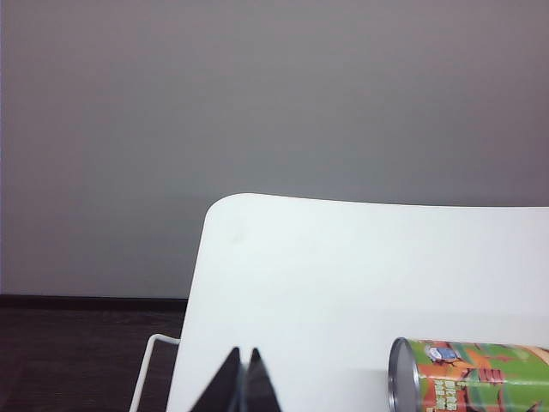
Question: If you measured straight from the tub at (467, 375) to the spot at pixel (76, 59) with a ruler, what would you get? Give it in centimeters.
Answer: Roughly 78.8cm in a straight line.

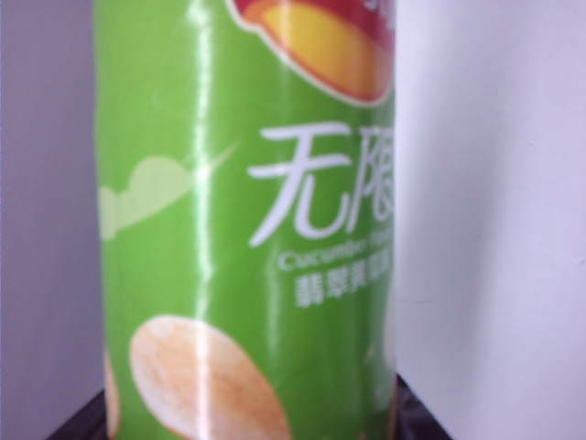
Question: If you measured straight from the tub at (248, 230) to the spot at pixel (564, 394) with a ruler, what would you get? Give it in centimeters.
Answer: Roughly 26.4cm in a straight line.

